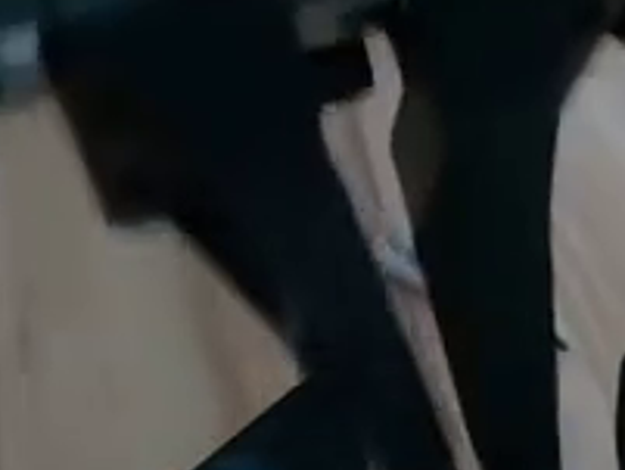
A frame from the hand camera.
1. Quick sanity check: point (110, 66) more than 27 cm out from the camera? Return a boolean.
False
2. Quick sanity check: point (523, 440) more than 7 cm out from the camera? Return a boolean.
True
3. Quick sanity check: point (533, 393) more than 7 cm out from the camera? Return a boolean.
True
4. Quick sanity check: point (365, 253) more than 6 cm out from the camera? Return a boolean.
True
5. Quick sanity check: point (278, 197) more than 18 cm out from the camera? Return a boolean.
False
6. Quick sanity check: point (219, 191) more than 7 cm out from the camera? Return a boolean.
True
